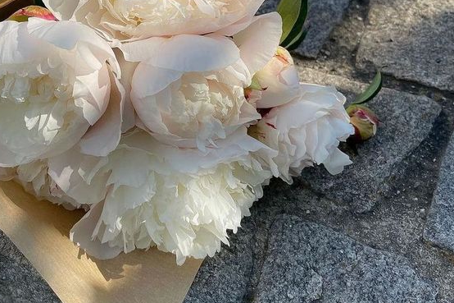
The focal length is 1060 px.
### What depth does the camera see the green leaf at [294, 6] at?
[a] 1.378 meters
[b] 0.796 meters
b

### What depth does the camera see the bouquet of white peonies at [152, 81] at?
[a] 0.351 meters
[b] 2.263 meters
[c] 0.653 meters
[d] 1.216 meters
c

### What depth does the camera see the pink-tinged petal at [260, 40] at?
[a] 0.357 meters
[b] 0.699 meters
b

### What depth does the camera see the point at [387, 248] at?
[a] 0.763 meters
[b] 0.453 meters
a

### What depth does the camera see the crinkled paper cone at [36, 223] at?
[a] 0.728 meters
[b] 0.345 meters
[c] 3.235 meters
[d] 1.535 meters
a

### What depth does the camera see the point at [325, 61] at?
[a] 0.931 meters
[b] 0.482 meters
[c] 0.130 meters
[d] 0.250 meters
a

